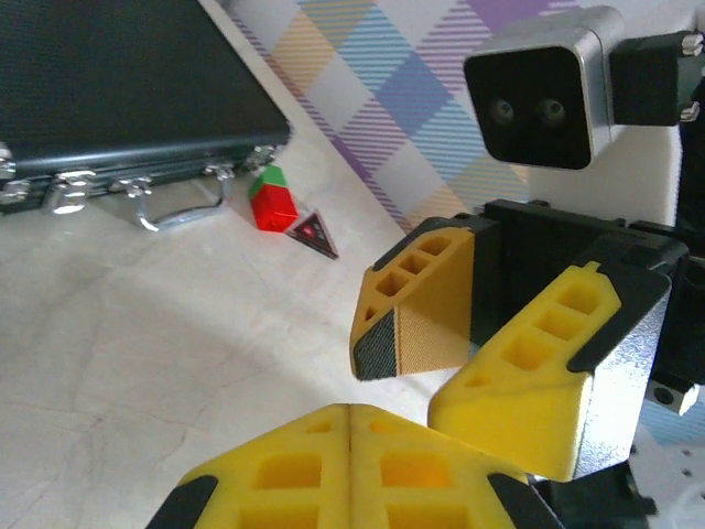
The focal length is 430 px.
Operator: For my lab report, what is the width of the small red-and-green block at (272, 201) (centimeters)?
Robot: approximately 4.4 centimeters
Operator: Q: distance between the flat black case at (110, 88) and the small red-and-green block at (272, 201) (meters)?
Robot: approximately 0.169 meters
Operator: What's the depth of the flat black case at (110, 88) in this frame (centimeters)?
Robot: approximately 32.6 centimeters
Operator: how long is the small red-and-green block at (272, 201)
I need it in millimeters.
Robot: approximately 66 millimeters
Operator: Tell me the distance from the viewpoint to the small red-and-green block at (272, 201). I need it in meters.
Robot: approximately 0.440 meters
